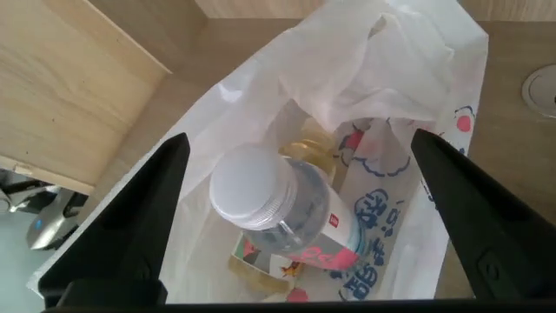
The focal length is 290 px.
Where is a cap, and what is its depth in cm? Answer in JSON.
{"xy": [254, 181], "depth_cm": 13.3}
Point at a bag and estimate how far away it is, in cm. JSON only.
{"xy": [373, 69], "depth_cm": 26.3}
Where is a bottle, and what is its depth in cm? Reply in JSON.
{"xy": [273, 195], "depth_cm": 12.9}
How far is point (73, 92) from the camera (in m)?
0.477
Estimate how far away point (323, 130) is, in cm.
29.6
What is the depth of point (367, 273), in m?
0.232
